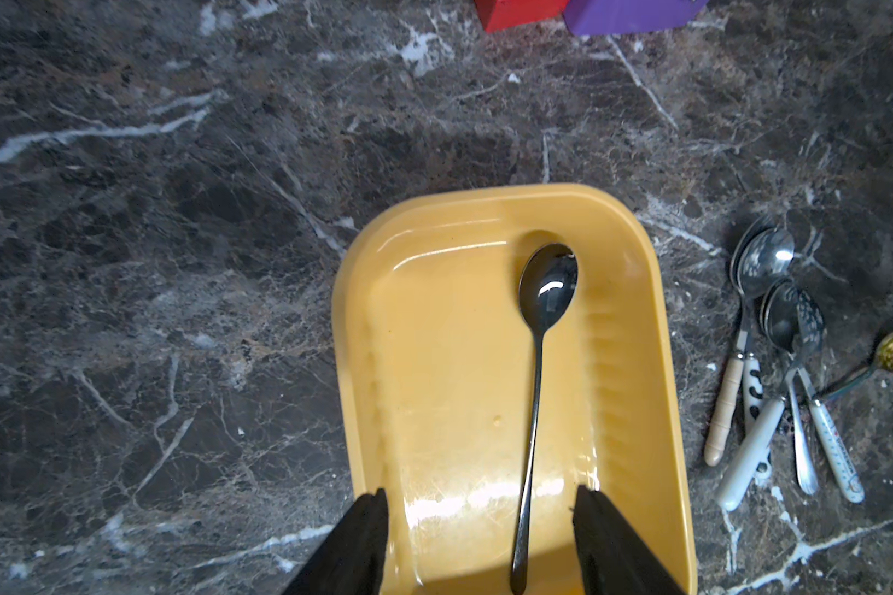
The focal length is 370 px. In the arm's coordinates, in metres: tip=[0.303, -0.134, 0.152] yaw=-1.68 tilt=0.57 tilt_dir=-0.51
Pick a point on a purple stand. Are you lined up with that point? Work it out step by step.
Purple stand: pixel (613, 6)
Spot straight below the gripper: (424, 399)
Offset right in the image ≈ 0.119 m
Offset up in the image ≈ 0.235 m
Image right, in the arm's axes = (cos(yaw), sin(yaw)) = (cos(-1.68), sin(-1.68)) = (-0.109, -0.994)
Image up, in the arm's axes = (-sin(yaw), cos(yaw)) = (0.994, -0.109)
Move = offset right × image right + offset up × image up = 0.119 × (-0.109, -0.994) + 0.235 × (0.994, -0.109) = (0.221, -0.144) m
Target = tip + move = (0.303, -0.134) + (0.221, -0.144) = (0.524, -0.278) m
Length of the move = √(0.221² + (-0.144)²) = 0.264 m
Lined up (within 0.02 m)? 0.264 ≥ 0.02, so no
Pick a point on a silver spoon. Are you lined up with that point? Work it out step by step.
Silver spoon: pixel (547, 279)
Spot straight below the gripper: (424, 399)
Offset right in the image ≈ 0.071 m
Offset up in the image ≈ 0.068 m
Image right, in the arm's axes = (cos(yaw), sin(yaw)) = (cos(-1.68), sin(-1.68)) = (-0.109, -0.994)
Image up, in the arm's axes = (-sin(yaw), cos(yaw)) = (0.994, -0.109)
Move = offset right × image right + offset up × image up = 0.071 × (-0.109, -0.994) + 0.068 × (0.994, -0.109) = (0.060, -0.078) m
Target = tip + move = (0.303, -0.134) + (0.060, -0.078) = (0.363, -0.212) m
Length of the move = √(0.060² + (-0.078)²) = 0.098 m
Lined up (within 0.02 m)? 0.098 ≥ 0.02, so no
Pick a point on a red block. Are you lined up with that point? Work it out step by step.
Red block: pixel (511, 1)
Spot straight below the gripper: (424, 399)
Offset right in the image ≈ 0.049 m
Offset up in the image ≈ 0.225 m
Image right, in the arm's axes = (cos(yaw), sin(yaw)) = (cos(-1.68), sin(-1.68)) = (-0.109, -0.994)
Image up, in the arm's axes = (-sin(yaw), cos(yaw)) = (0.994, -0.109)
Move = offset right × image right + offset up × image up = 0.049 × (-0.109, -0.994) + 0.225 × (0.994, -0.109) = (0.218, -0.073) m
Target = tip + move = (0.303, -0.134) + (0.218, -0.073) = (0.521, -0.207) m
Length of the move = √(0.218² + (-0.073)²) = 0.230 m
Lined up (within 0.02 m)? 0.230 ≥ 0.02, so no
